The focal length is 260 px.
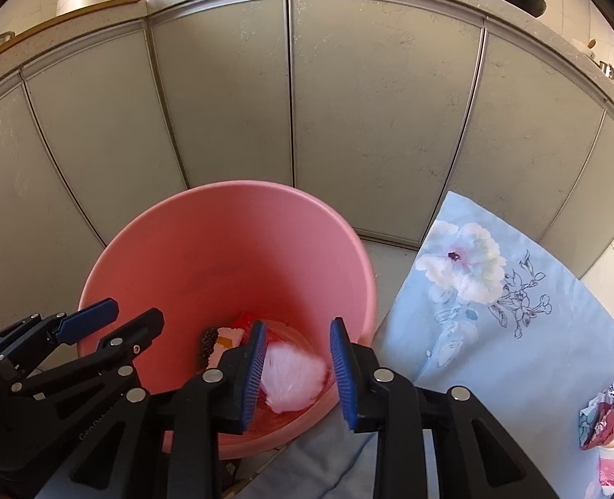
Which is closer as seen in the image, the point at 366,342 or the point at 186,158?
the point at 366,342

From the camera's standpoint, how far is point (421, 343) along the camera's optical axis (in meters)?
0.14

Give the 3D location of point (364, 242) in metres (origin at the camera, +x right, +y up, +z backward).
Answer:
(0.179, 0.021, -0.803)

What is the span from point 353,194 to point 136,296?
59.4 centimetres

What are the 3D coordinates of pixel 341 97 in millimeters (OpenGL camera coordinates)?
(78, 330, -496)

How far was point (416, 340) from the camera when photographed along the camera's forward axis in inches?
5.47

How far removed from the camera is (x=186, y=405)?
0.06m

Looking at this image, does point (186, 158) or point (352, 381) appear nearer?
point (352, 381)

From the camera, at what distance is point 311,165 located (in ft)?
2.14

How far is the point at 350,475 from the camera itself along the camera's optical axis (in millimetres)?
92

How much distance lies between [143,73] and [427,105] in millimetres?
690

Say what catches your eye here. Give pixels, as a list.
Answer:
- plastic bag (291, 378)

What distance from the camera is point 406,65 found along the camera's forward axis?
0.40 metres

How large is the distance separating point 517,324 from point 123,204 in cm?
76.9

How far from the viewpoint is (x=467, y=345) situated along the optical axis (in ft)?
0.44

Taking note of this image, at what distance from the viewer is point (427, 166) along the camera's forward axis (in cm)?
56.0

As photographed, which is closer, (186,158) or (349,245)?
(349,245)

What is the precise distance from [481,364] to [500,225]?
5.37 inches
